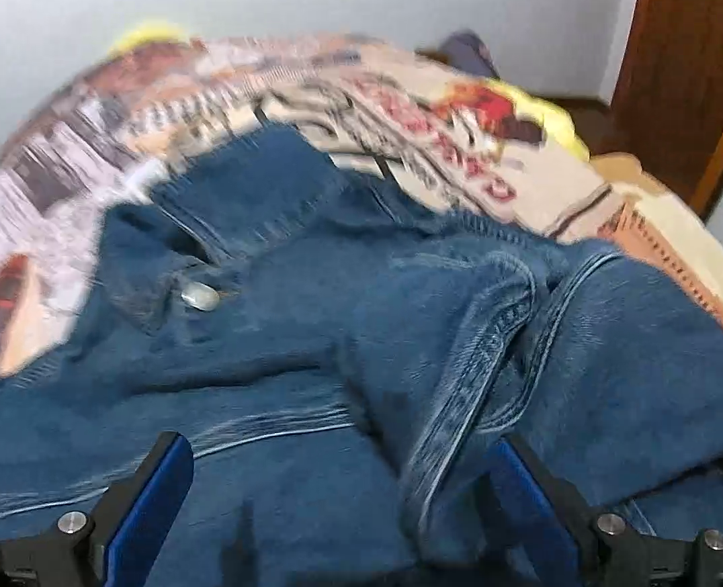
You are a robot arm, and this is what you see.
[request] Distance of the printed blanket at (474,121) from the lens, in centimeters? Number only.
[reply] 41.4
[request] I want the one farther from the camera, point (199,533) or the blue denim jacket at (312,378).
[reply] blue denim jacket at (312,378)
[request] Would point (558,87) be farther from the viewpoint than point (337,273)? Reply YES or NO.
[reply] YES.
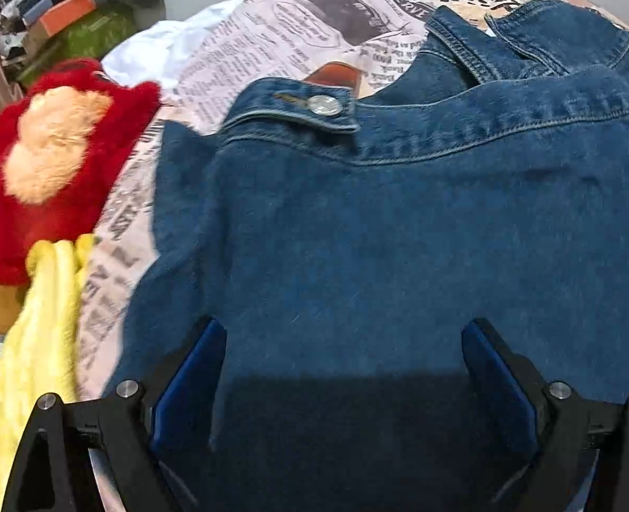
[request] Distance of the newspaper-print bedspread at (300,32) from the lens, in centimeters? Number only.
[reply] 27.7
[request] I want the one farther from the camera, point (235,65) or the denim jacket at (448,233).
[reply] point (235,65)
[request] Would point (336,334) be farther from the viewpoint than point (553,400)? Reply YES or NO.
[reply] YES.
